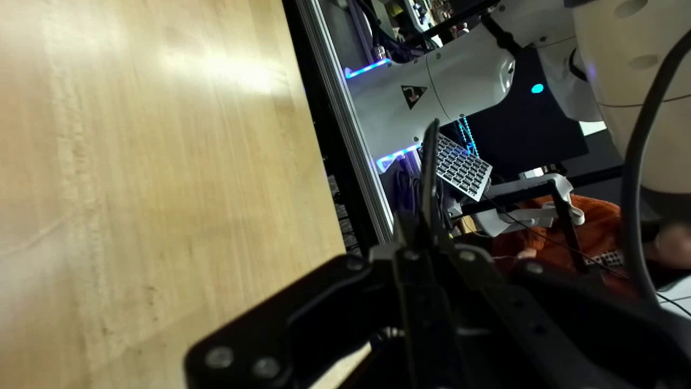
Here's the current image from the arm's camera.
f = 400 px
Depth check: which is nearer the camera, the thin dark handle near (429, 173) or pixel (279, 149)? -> The thin dark handle near (429, 173).
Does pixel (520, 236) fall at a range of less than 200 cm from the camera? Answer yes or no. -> Yes.
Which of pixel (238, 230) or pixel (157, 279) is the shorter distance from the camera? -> Pixel (157, 279).
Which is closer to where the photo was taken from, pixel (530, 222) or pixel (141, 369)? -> Pixel (141, 369).
